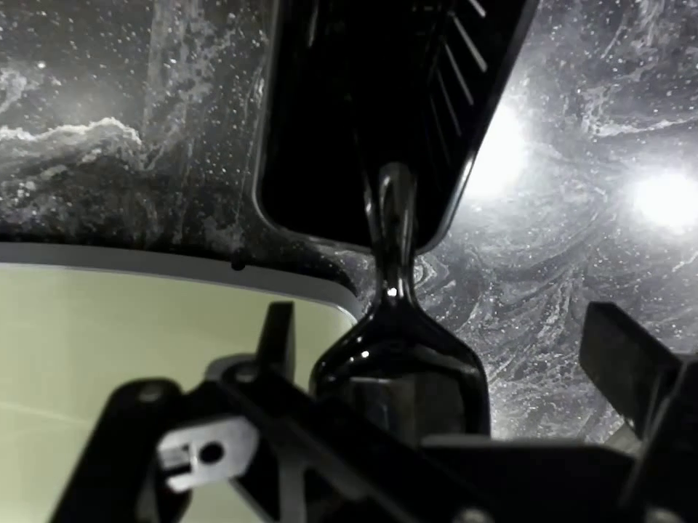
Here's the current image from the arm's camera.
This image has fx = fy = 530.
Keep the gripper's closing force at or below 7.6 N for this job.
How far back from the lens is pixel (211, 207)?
295 mm

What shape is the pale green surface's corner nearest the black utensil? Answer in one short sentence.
The corner is rounded.

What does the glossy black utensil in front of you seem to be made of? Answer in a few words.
Shiny black plastic

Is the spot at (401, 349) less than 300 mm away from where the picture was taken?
yep

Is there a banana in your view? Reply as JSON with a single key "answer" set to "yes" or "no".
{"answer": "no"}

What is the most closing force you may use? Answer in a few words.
7.6 N

